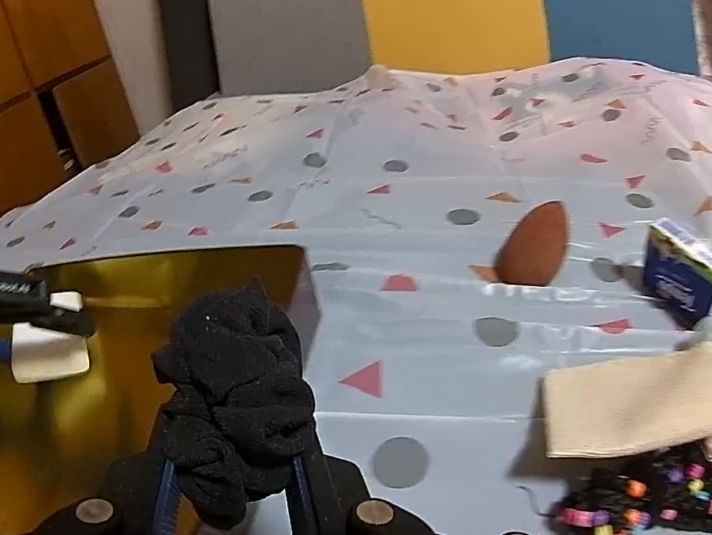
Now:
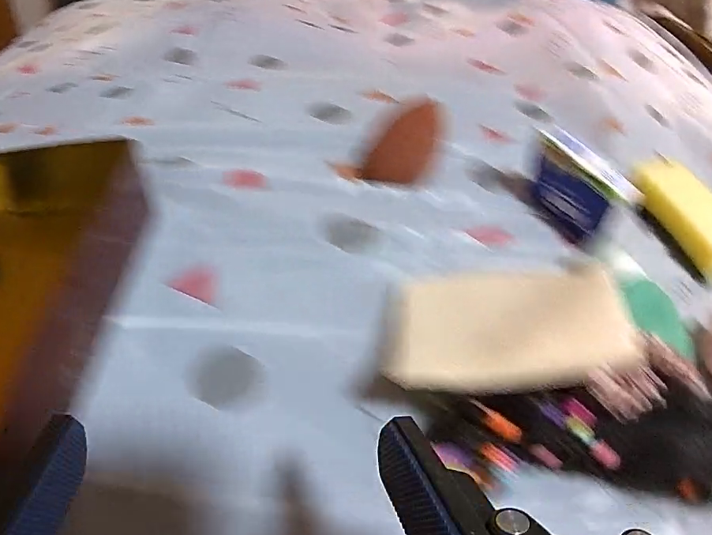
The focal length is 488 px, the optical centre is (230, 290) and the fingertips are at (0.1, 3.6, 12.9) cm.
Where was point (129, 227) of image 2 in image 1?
[307, 329]
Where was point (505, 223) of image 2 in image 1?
[626, 312]
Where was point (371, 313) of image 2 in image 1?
[524, 403]
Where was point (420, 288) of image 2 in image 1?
[563, 379]
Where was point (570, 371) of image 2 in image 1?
[686, 436]
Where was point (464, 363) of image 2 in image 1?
[605, 439]
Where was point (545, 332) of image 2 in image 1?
[666, 405]
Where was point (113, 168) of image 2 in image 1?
[296, 274]
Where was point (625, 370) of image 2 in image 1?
out of view
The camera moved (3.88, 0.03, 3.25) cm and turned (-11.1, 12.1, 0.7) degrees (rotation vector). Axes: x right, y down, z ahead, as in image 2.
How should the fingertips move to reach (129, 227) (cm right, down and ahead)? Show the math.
Match in image 1: (307, 329)
Lens distortion: small
Corrected for the turn = (307, 329) rotated by (11.1, -12.1, -0.7) degrees = (203, 234)
Parallax in x = 203 - 129 = 74 px
Pixels from centre = 203 - 230 = -27 px
Depth = (focal length * move right - pixels from centre * move ahead) / parallax = (488 * 3.88 - (-27) * 3.25) / 74 = (1893.44 - (-87.75)) / 74 = 1981.19 / 74 = 26.8 cm
Right of the camera: about -5.7 cm
Down from the camera: about -3.5 cm
From the fingertips = (right, down, depth) - fingertips = (-5.7, -3.5, 26.8) - (0.1, 3.6, 12.9) = (-5.8, -7.1, 13.9) cm
Between the fingers? no
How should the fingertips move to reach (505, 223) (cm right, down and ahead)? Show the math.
Match in image 1: (626, 312)
Lens distortion: too large to triangulate
Depth by eye: about 27.4 cm
Right of the camera: about 17.6 cm
Down from the camera: about -4.3 cm
From the fingertips = (right, down, depth) - fingertips = (17.6, -4.3, 27.4) - (0.1, 3.6, 12.9) = (17.5, -7.9, 14.5) cm
Between the fingers? no
